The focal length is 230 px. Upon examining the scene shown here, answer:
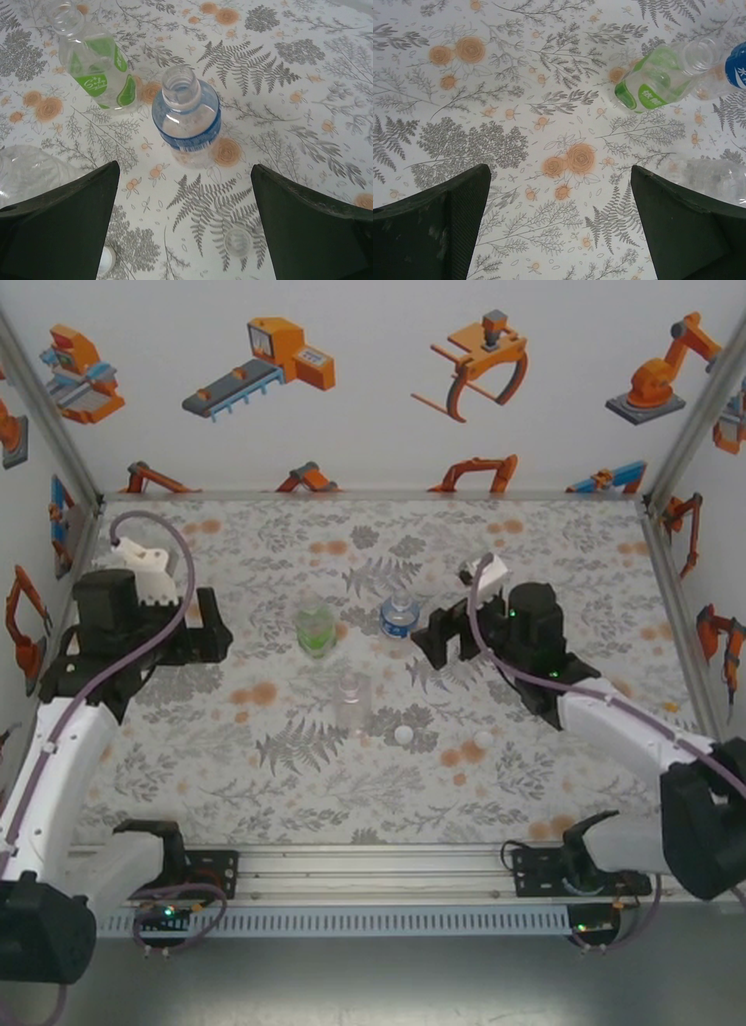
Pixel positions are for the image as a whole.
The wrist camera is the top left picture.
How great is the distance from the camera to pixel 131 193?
301 millimetres

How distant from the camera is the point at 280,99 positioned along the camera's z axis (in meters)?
0.328

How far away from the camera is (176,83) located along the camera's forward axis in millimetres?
175

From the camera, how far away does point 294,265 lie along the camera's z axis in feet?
0.299

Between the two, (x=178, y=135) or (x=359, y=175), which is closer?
(x=178, y=135)

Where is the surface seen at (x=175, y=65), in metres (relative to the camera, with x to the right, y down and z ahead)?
(-0.019, -0.120, 0.374)

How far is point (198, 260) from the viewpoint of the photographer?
26.2 cm

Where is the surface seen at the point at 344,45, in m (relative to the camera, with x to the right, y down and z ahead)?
(0.243, -0.145, 0.351)

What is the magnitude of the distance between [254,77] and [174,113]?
0.205 meters

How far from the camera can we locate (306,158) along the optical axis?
29.2cm

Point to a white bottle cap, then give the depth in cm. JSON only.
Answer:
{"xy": [105, 260], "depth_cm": 26.8}

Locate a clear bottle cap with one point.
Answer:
(237, 240)

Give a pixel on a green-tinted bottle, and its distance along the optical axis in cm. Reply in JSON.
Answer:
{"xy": [96, 67], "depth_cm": 25.3}

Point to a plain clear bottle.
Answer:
(26,169)

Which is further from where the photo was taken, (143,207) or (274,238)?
(143,207)

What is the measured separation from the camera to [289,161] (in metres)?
0.294

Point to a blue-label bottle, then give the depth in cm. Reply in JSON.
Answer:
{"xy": [186, 117], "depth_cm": 19.1}

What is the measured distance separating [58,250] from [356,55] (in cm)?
43.0

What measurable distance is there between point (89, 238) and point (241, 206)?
0.685 feet

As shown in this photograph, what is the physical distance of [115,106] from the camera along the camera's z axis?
323 mm

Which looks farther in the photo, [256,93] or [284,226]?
[256,93]

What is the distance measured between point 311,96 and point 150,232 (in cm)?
28.8
